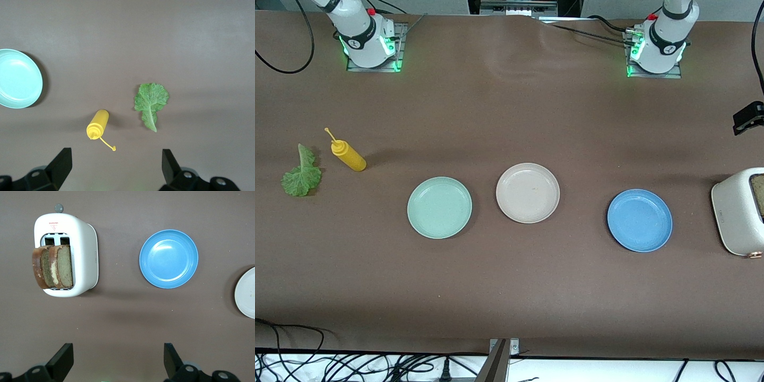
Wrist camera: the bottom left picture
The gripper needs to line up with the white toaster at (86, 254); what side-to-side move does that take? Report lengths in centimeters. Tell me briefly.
10.9 centimeters to the left, more or less.
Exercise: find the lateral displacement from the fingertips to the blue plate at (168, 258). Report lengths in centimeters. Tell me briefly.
14.9 centimeters to the right.
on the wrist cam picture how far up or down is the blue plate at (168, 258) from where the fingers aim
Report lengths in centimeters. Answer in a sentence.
Move 13.2 centimeters up.
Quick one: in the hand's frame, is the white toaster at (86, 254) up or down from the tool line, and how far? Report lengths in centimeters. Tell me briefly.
Approximately 13.2 centimeters up.
